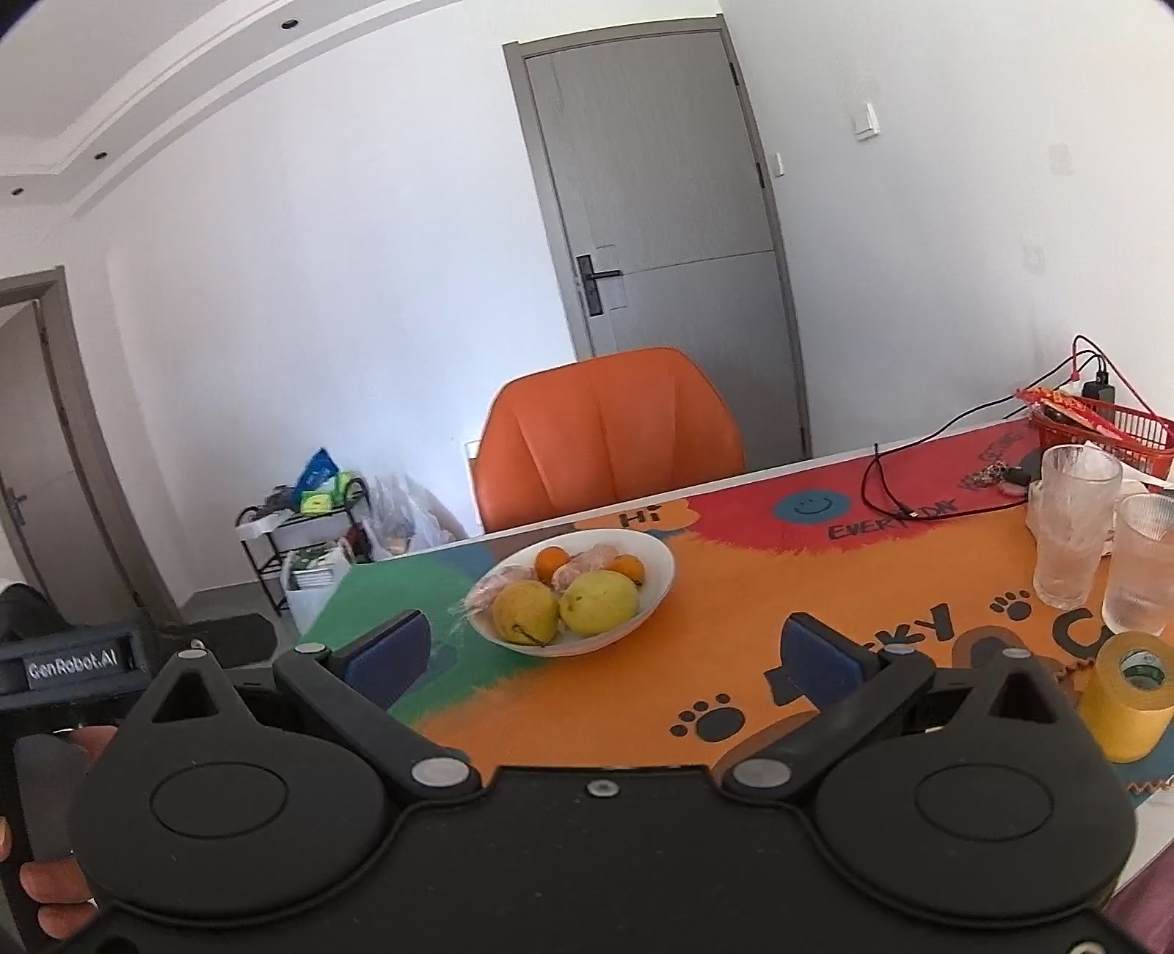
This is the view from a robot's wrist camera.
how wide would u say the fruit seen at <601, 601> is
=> 6.9 cm.
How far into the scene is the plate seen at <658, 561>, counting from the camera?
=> 52.5 cm.
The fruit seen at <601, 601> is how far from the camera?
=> 44.0 cm.
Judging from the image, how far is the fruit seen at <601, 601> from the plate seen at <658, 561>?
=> 10.4 cm.
